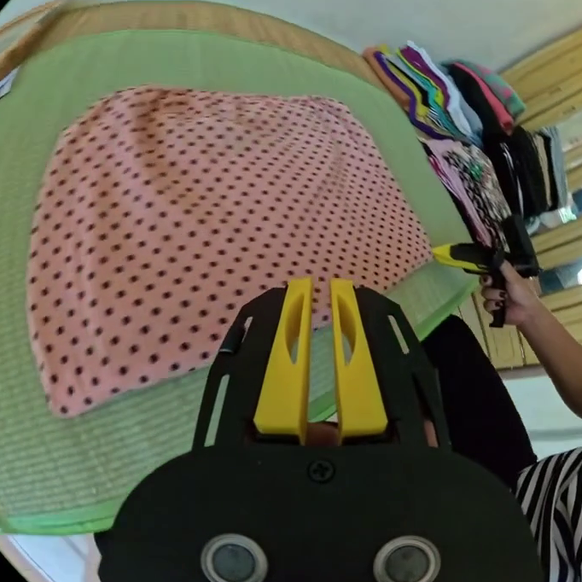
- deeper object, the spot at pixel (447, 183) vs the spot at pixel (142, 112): the spot at pixel (447, 183)
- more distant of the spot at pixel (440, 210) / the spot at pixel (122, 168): the spot at pixel (440, 210)
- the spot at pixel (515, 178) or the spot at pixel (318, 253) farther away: the spot at pixel (515, 178)
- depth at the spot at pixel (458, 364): 47 cm
